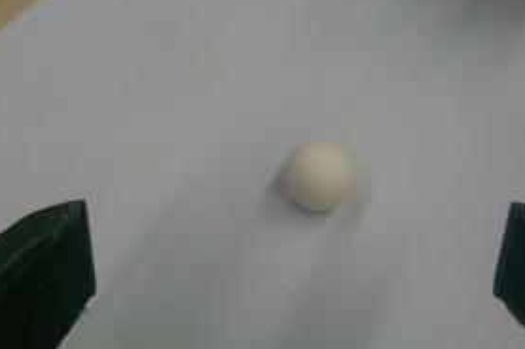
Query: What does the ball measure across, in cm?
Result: Roughly 4.1 cm.
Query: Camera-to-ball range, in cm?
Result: Roughly 21.6 cm.
